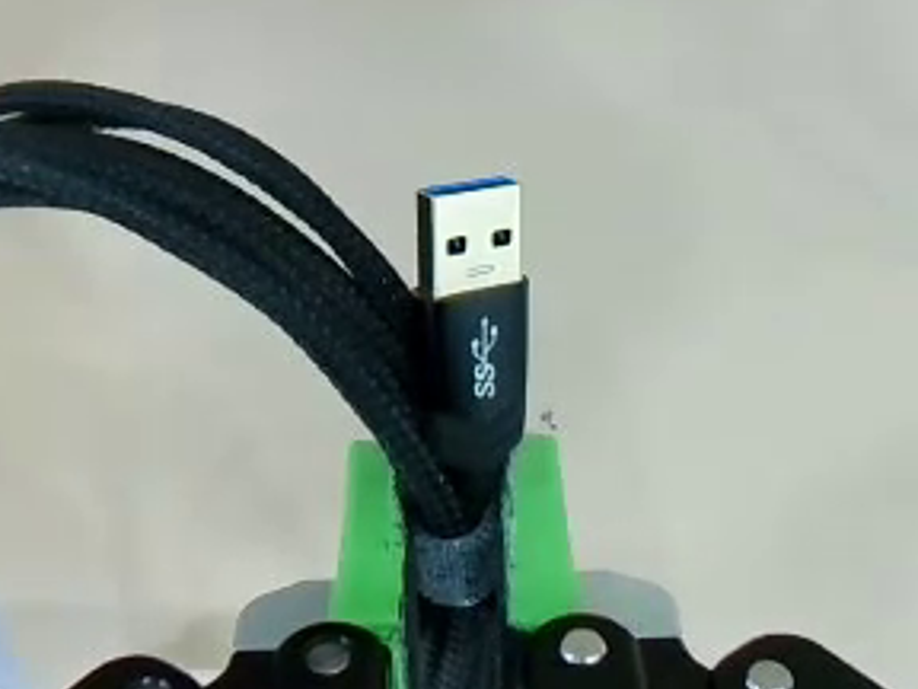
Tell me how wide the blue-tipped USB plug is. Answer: roughly 0.5 inches
